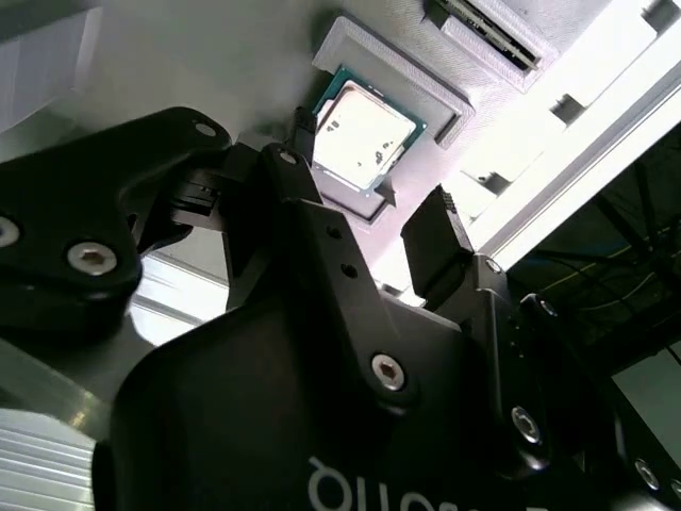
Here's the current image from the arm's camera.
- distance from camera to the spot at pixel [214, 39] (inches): 6
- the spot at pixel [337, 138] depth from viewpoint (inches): 6
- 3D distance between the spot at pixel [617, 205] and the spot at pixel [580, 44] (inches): 47
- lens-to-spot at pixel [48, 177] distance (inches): 3
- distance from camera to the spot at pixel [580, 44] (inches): 6
